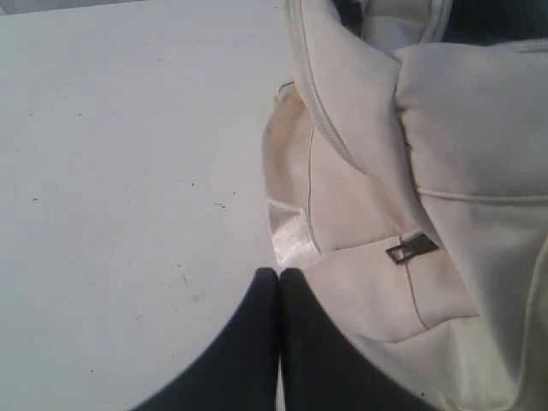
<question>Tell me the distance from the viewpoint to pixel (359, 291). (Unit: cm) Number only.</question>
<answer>20.9</answer>
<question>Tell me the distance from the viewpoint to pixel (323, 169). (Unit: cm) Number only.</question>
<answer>27.6</answer>
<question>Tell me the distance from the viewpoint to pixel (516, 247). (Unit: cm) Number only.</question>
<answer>12.1</answer>
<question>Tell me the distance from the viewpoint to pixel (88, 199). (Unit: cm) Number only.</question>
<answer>31.7</answer>
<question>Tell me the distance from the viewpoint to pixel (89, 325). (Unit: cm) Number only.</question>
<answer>24.2</answer>
